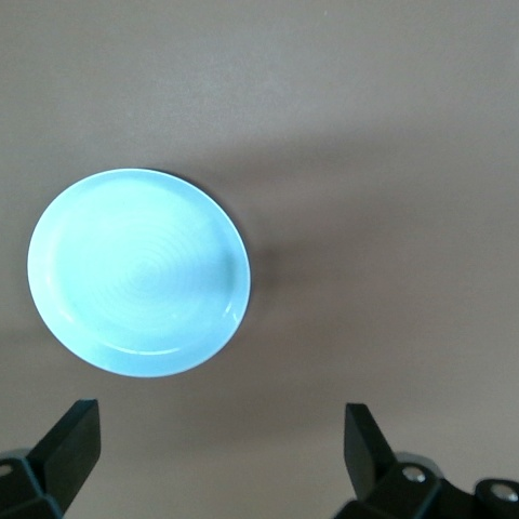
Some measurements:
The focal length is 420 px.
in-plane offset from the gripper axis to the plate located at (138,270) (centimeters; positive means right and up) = (-8.7, 2.8)
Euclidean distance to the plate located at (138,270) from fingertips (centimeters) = 22.7
